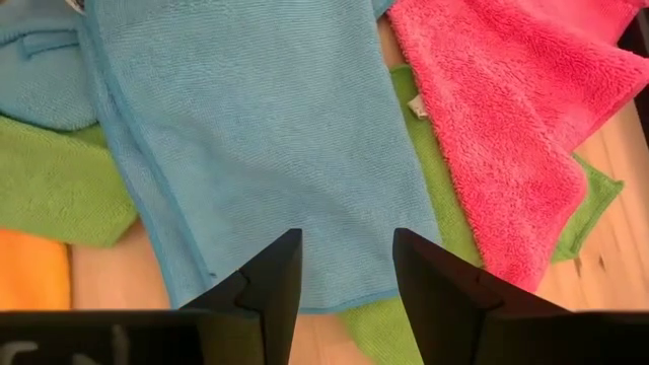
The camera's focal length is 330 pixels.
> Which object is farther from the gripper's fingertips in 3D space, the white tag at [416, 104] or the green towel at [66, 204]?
green towel
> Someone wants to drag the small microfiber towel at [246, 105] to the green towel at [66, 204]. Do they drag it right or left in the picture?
left
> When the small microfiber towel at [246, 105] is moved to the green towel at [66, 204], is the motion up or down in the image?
down
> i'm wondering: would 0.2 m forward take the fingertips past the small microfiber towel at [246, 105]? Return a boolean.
true
